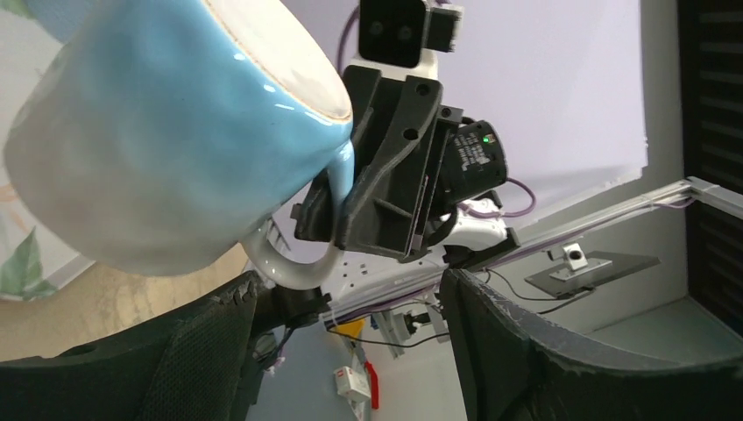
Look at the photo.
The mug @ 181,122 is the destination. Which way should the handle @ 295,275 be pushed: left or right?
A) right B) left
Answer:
B)
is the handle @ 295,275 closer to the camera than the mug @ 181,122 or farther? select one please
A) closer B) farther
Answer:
B)
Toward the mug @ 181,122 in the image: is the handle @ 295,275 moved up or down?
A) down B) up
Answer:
B)
